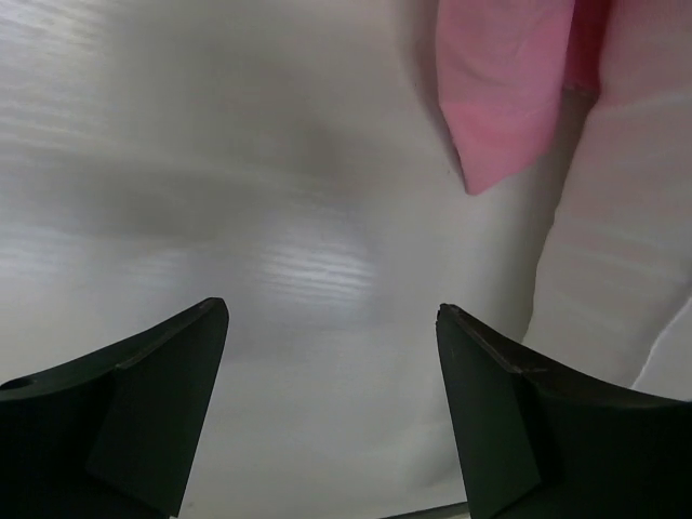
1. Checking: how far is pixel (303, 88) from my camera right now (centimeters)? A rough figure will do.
16cm
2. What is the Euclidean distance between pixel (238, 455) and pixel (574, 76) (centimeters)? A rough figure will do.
25cm
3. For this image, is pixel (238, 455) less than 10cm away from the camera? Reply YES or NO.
NO
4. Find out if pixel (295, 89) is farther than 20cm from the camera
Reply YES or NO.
NO
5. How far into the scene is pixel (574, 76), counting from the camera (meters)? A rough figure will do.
0.19m
